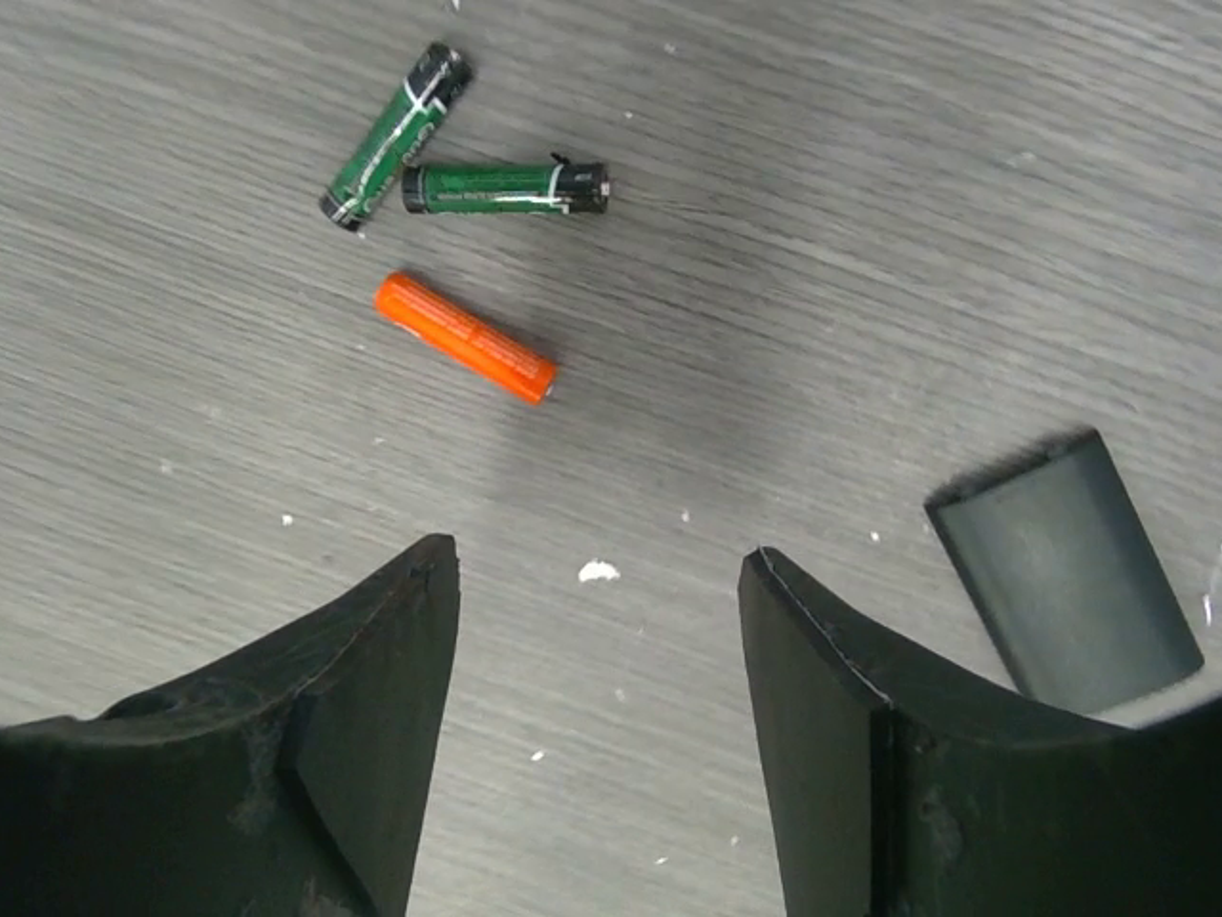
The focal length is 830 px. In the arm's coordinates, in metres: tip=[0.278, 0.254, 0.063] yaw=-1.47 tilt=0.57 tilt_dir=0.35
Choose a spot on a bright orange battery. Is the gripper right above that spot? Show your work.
Bright orange battery: pixel (415, 306)
Spot straight below the gripper: (634, 462)
Gap right in the image ≈ -0.047 m
Gap up in the image ≈ 0.038 m
Image right, in the arm's axes = (cos(yaw), sin(yaw)) = (cos(-1.47), sin(-1.47)) = (0.101, -0.995)
Image up, in the arm's axes = (-sin(yaw), cos(yaw)) = (0.995, 0.101)
Move = gap right × image right + gap up × image up = -0.047 × (0.101, -0.995) + 0.038 × (0.995, 0.101) = (0.033, 0.051) m
Goal = tip + move = (0.278, 0.254) + (0.033, 0.051) = (0.311, 0.305) m
Length of the move = √(0.033² + 0.051²) = 0.061 m
Lined up (within 0.02 m)? 0.061 ≥ 0.02, so no
